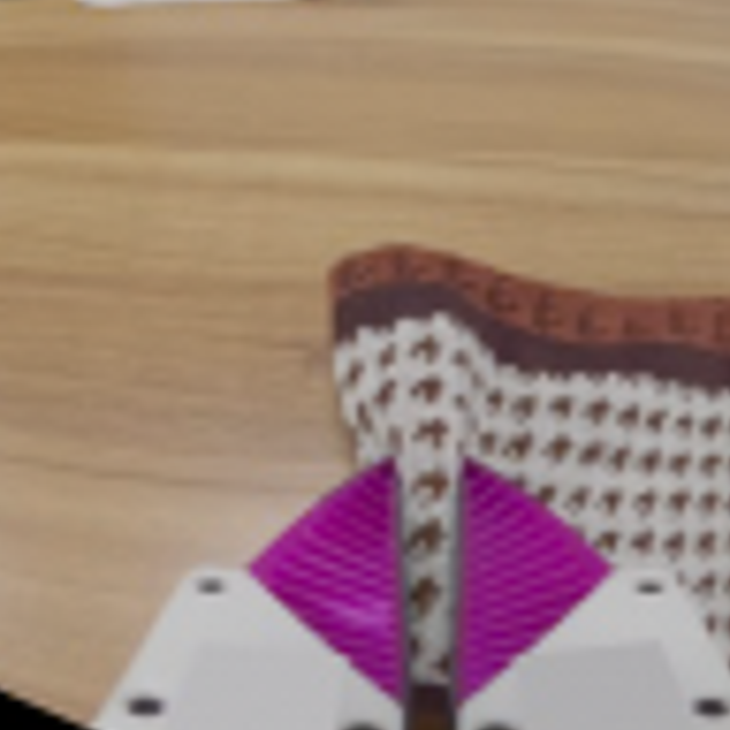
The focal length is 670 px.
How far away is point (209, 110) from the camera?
1.106ft

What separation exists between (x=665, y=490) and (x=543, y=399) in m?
0.05

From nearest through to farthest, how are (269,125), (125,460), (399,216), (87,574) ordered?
(87,574) < (125,460) < (399,216) < (269,125)

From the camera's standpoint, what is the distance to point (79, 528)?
22.1cm

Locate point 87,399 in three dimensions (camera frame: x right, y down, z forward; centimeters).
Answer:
(-10.9, 1.8, 24.8)

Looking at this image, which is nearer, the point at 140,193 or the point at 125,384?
the point at 125,384

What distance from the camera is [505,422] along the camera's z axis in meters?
0.22

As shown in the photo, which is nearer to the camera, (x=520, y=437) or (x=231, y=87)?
(x=520, y=437)

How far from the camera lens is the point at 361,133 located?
32.7 centimetres

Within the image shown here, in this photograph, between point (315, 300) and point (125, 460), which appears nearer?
point (125, 460)

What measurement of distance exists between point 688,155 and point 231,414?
0.27 metres

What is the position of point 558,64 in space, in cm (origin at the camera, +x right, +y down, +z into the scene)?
(11.7, -18.0, 36.2)

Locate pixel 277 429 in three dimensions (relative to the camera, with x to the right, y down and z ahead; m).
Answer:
(-0.032, 0.025, 0.244)

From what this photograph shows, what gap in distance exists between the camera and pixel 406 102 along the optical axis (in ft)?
1.12

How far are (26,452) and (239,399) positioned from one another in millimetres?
89

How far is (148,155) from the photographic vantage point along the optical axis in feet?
1.04

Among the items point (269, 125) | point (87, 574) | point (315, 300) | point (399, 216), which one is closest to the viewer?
point (87, 574)

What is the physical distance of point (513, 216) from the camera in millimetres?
297

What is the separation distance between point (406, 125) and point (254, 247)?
0.11 m

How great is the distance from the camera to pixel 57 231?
29.2cm

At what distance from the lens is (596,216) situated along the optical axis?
0.976 ft

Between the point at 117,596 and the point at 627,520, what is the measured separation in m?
0.17

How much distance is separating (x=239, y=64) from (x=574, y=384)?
0.879 ft
